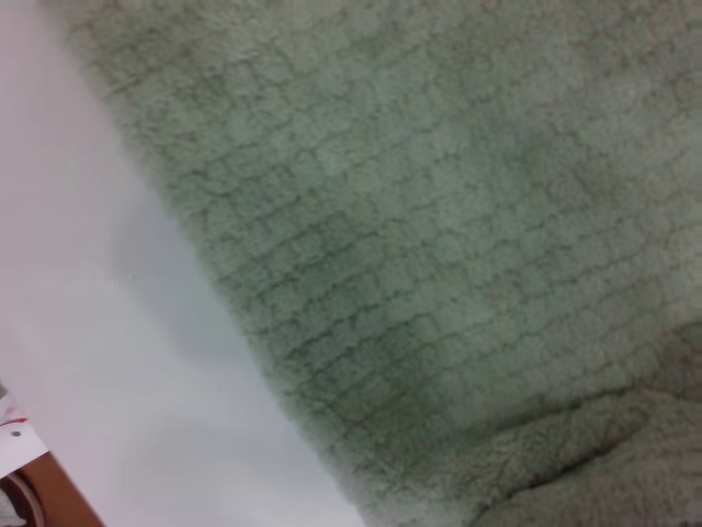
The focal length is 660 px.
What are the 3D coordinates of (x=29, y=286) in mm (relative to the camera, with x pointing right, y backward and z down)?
(-92, -188, 6)

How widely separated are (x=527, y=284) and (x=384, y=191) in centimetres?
4.5

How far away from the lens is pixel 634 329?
0.179 m

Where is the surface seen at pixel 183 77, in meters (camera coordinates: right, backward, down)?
(-0.043, -0.166, -0.047)

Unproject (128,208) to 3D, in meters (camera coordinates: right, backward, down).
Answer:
(-0.062, -0.179, -0.015)

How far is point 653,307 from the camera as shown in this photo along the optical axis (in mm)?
178

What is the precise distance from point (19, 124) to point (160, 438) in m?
0.097

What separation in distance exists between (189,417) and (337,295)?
61 mm

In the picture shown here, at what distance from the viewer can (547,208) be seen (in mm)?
172

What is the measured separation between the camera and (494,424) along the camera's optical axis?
186 mm

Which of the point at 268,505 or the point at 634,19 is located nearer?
the point at 634,19

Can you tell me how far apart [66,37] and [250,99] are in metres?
0.048

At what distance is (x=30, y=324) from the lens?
7.59 inches

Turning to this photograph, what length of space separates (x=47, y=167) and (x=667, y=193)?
16.1 centimetres

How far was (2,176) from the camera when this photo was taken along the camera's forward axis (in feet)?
0.587

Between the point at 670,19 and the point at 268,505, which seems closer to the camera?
the point at 670,19

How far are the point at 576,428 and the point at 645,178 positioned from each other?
0.225 feet

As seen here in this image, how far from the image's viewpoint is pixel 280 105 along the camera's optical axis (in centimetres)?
16.7

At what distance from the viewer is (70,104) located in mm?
172

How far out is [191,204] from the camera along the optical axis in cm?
17.4
